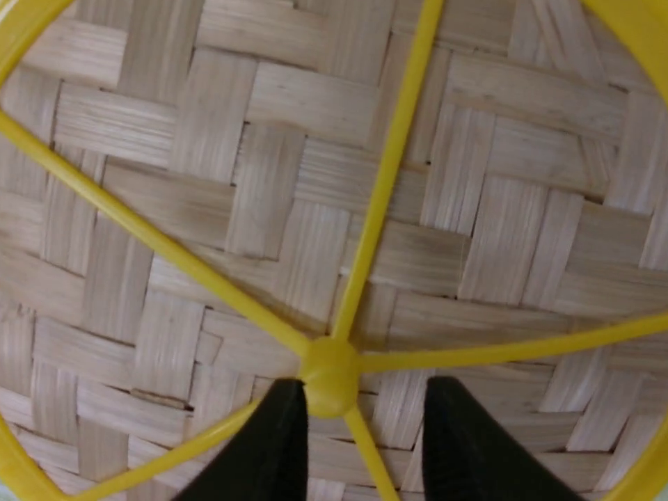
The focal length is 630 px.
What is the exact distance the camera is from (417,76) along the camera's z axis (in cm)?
14.3

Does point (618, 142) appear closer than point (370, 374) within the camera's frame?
Yes

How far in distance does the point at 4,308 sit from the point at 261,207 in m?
0.076

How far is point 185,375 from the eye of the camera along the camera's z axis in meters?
0.168

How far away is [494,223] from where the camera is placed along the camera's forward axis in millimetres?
151

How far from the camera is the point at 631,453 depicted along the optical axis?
0.587ft

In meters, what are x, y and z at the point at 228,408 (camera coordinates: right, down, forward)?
(-0.028, 0.042, 0.169)

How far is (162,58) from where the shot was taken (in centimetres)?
14.2

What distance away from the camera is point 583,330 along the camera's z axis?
160 millimetres

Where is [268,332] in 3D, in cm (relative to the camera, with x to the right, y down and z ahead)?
(-1.6, 2.1, 15.7)

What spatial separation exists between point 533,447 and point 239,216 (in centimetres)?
10.2

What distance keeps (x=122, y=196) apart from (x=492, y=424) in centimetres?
10.3

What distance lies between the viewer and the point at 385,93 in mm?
144

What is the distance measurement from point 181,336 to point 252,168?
0.159ft

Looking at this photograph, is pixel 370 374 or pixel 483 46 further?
pixel 370 374

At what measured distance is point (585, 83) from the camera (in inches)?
5.55

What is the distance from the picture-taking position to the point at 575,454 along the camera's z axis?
6.92 inches

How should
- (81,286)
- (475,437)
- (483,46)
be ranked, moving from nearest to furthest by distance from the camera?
(475,437) → (483,46) → (81,286)

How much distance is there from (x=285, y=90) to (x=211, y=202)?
0.104 ft

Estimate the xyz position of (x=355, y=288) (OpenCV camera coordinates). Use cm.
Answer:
(0.5, 0.9, 15.4)

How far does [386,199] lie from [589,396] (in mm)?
79

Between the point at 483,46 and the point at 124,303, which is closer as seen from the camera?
the point at 483,46

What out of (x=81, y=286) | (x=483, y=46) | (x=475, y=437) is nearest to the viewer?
(x=475, y=437)
